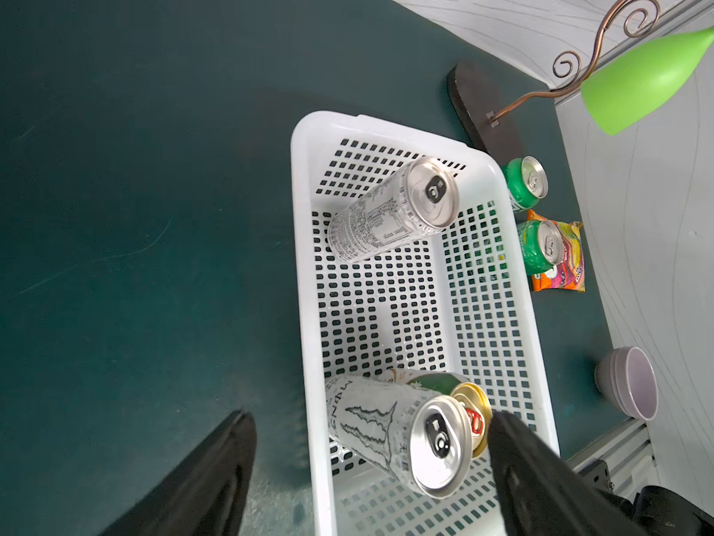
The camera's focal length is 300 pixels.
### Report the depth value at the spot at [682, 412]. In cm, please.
56.2 cm

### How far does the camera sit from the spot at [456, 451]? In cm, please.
18.7 cm

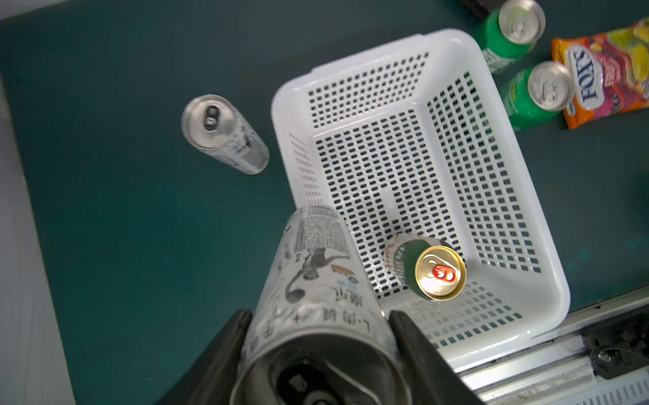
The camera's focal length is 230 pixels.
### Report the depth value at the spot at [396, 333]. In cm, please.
7.0 cm

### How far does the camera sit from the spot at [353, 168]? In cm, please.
35.6 cm

